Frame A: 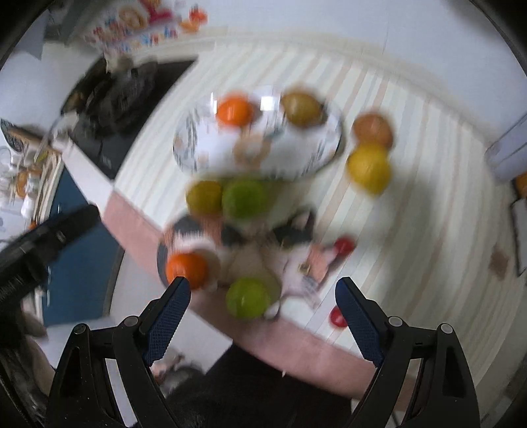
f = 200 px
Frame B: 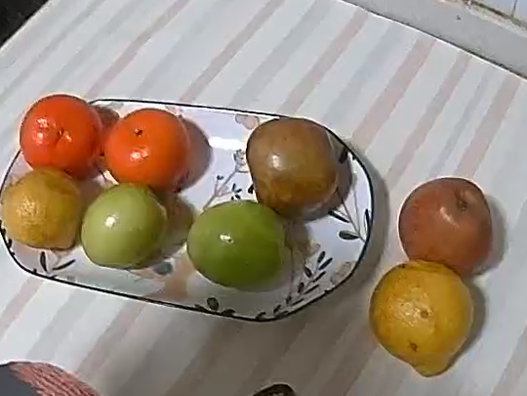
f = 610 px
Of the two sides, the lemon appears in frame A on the right.
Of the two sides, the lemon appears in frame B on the right.
